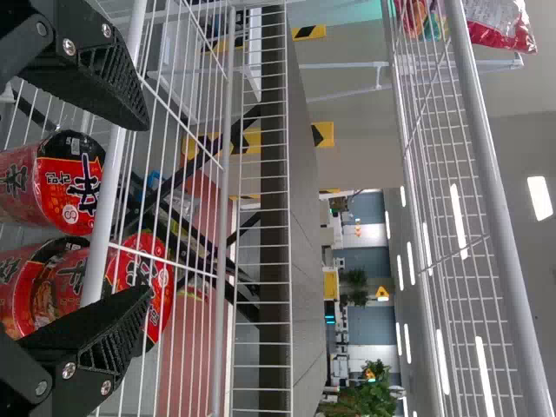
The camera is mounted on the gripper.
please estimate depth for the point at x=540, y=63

153.6 cm

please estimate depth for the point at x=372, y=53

172.4 cm

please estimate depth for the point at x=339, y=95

159.3 cm

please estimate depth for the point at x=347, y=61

174.4 cm

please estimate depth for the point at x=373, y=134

161.8 cm

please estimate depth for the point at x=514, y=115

149.1 cm

